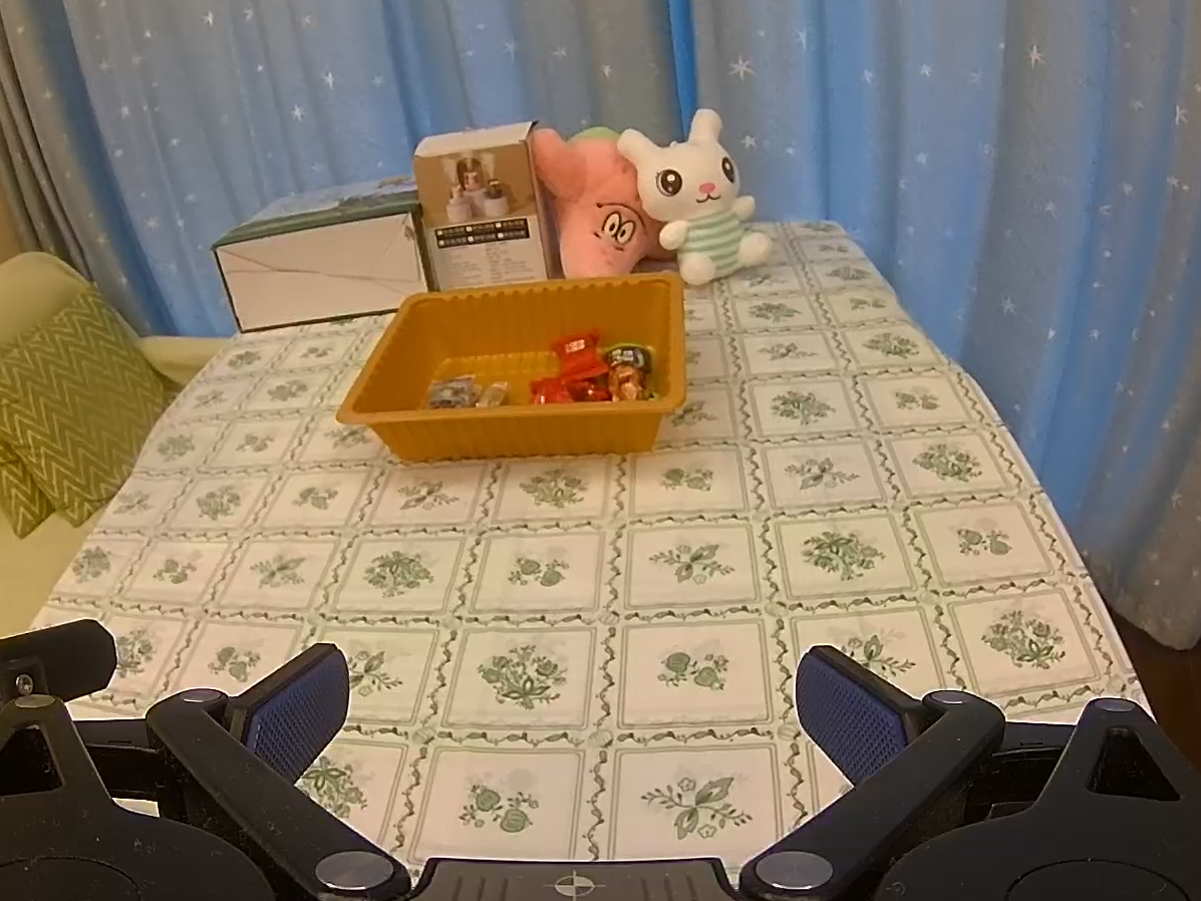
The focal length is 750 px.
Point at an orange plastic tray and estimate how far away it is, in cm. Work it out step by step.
Pixel: (516, 428)
Edges: (358, 376), (685, 361)
Size in the image = √((685 − 358)² + (376 − 361)²) = 327 px
Real size ≈ 27.5 cm
Distance = focal length × real size ÷ size in the image = 750 × 27.5 ÷ 327 = 63.1 cm
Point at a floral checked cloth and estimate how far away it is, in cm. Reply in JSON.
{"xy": [676, 564], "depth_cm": 49.1}
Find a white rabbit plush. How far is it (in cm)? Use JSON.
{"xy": [701, 203], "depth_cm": 77.4}
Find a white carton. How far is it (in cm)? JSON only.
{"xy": [320, 273], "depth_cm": 85.5}
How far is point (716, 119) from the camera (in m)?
0.79
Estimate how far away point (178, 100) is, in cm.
118.3
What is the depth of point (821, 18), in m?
0.80
